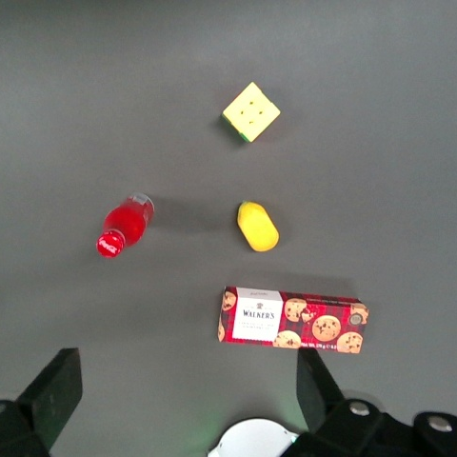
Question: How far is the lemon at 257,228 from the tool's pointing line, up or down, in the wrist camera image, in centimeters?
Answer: up 0.4 cm

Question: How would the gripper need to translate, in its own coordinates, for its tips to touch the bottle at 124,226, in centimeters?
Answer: left 9.5 cm, then up 1.9 cm, then forward 29.9 cm

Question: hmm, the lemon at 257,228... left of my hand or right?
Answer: right

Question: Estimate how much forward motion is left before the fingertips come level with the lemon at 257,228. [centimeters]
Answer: approximately 39.7 cm

